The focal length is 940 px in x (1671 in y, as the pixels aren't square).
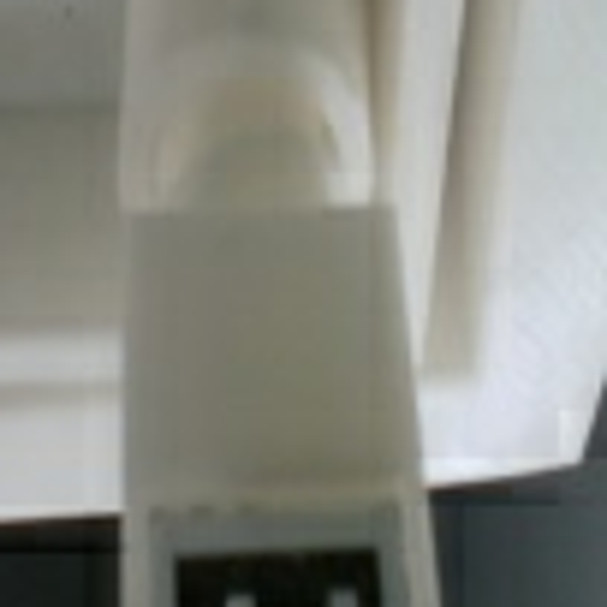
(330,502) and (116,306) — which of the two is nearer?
(330,502)

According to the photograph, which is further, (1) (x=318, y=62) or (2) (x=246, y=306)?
(1) (x=318, y=62)

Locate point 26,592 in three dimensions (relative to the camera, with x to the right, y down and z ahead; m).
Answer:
(-0.071, 0.042, 0.240)

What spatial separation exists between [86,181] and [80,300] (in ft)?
0.041

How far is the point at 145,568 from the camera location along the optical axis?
3.00 inches

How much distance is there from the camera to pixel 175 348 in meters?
0.082

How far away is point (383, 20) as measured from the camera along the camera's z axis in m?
0.122

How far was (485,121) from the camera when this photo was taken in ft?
0.396

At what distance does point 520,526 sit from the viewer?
0.229m

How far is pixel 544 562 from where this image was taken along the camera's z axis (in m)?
0.238

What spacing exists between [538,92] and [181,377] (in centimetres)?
5.7

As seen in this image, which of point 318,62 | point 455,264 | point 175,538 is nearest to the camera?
point 175,538

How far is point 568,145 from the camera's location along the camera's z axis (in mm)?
122

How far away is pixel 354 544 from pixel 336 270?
0.049 ft

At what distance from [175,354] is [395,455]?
20 millimetres

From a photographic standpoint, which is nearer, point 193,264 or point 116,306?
point 193,264

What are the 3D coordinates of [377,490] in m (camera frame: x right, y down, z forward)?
(0.006, 0.009, 0.080)

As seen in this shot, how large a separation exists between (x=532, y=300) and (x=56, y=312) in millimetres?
69

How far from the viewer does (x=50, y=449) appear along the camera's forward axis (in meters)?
0.149

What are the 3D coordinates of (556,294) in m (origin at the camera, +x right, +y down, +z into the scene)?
(0.035, -0.001, 0.136)

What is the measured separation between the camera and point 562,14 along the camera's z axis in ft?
0.368

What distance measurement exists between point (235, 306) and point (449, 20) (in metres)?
0.041

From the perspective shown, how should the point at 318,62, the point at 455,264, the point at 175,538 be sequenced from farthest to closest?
the point at 455,264, the point at 318,62, the point at 175,538
